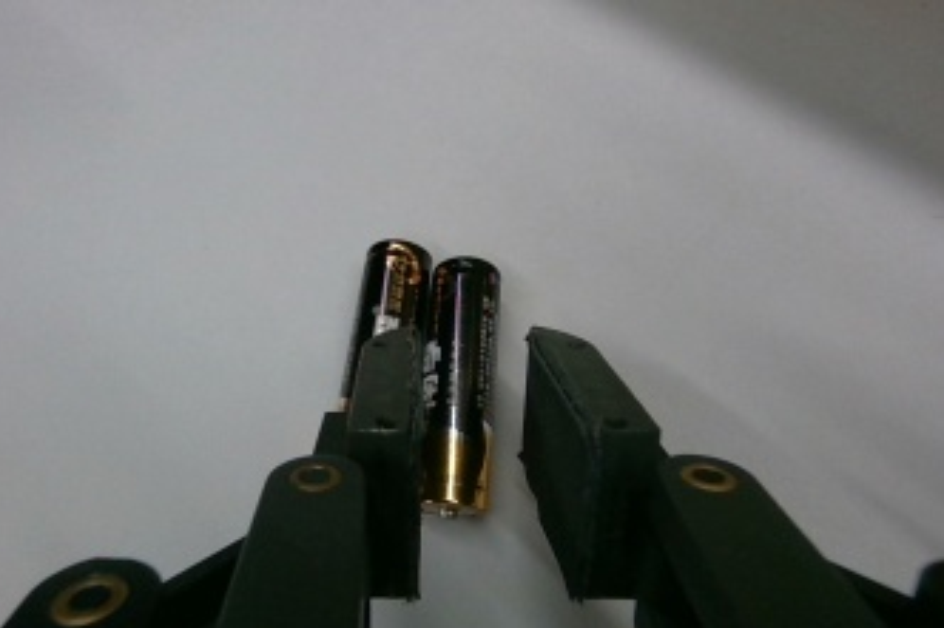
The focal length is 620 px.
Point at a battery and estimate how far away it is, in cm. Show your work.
Pixel: (464, 299)
Opposite edges: (452, 516), (465, 258)
Span in the image = √((465 - 452)² + (516 - 258)²) = 258 px
True span ≈ 4.4 cm
Distance = focal length · true span / span in the image = 620 · 4.4 / 258 = 10.6 cm
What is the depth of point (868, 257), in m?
0.124
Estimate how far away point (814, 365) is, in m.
0.117
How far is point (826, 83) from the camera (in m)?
0.143
